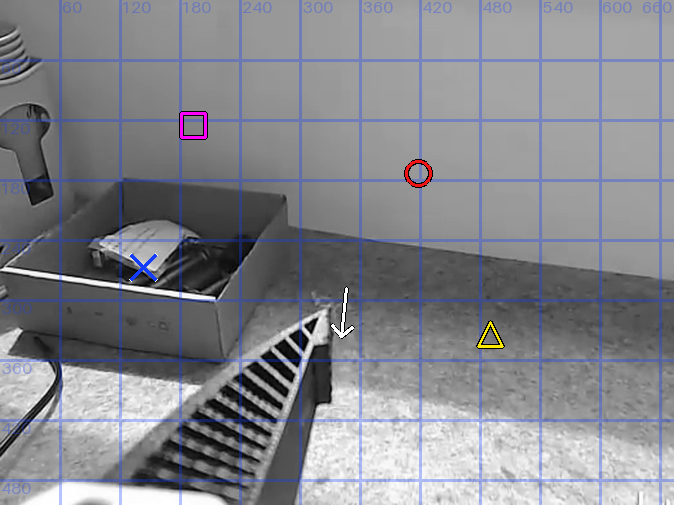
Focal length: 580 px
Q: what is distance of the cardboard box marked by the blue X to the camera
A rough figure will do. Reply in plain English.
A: From the viewpoint of this photo, the cardboard box marked by the blue X is 0.43 metres away.
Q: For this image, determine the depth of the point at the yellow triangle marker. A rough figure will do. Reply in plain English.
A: From the viewpoint of this photo, the point at the yellow triangle marker is 0.40 metres away.
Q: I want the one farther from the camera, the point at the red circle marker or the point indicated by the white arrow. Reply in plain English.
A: Comparing the point indicated by the white arrow and the point at the red circle marker, the more distant object is the point at the red circle marker.
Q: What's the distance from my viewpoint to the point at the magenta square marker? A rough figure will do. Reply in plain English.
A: The camera depth at the point at the magenta square marker is 0.51 metres.
